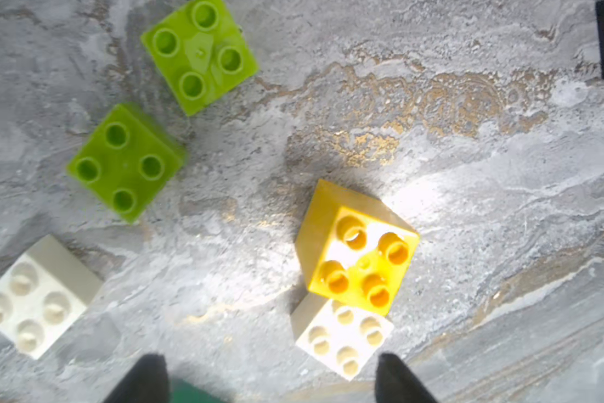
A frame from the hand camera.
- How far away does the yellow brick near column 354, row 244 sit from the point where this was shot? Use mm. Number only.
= 129
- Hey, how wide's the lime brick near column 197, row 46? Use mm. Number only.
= 31
